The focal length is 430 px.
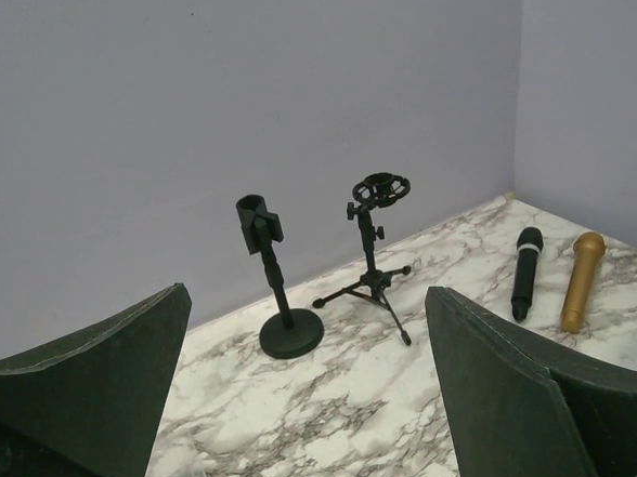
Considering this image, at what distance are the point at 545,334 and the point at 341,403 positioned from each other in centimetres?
31.8

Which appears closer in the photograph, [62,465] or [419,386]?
[62,465]

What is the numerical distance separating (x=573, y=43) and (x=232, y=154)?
64.9cm

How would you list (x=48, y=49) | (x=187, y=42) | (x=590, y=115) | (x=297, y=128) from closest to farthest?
(x=48, y=49) < (x=187, y=42) < (x=297, y=128) < (x=590, y=115)

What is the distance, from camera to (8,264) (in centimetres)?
61.9

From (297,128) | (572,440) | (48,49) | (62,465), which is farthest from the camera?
(297,128)

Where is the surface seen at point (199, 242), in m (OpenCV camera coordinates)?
(-0.203, 0.008, 0.732)

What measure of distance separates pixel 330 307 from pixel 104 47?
0.525m

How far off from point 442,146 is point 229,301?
1.743ft

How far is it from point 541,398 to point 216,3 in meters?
0.670

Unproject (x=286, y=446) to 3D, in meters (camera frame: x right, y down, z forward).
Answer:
(-0.041, 0.267, 0.539)

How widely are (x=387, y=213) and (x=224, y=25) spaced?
0.461 meters

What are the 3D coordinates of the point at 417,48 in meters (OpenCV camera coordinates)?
(0.179, -0.344, 0.764)

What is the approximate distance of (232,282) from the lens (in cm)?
78.9

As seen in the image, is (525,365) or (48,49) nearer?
(525,365)

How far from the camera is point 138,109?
61.4cm

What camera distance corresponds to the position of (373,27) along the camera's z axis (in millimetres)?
714

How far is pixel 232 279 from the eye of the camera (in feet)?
2.581

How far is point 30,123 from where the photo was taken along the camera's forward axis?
567 mm

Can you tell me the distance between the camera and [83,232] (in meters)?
0.647

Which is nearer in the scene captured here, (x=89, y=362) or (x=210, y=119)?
(x=89, y=362)

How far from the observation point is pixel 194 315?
0.781 meters

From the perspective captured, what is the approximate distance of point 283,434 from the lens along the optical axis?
0.556m
